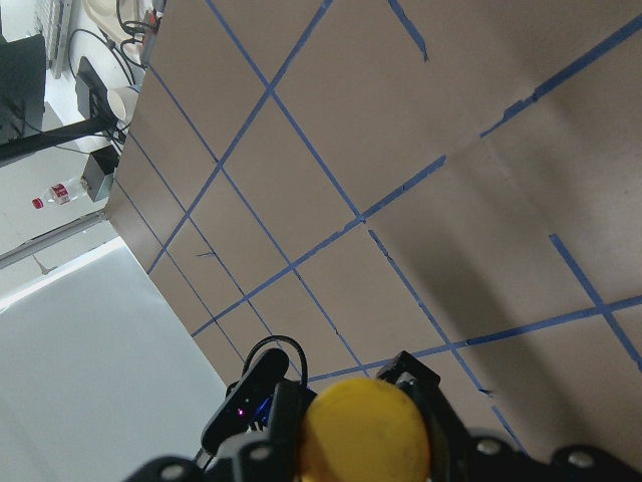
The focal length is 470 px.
Quick one: depth of the spot at (472, 148)? (Unit: mm)
534 millimeters
Quick one: depth of the spot at (477, 148)? (Unit: mm)
530 millimeters
Quick one: depth of the spot at (427, 229)? (Unit: mm)
634 millimeters
Quick one: depth of the spot at (164, 259)? (Unit: mm)
1330 millimeters
Quick one: depth of the spot at (343, 230)? (Unit: mm)
752 millimeters
Quick one: depth of the spot at (435, 76)? (Unit: mm)
524 millimeters
How long would a straight line from the spot at (335, 334) to the spot at (477, 148) be? (Unit: mm)
503 millimeters
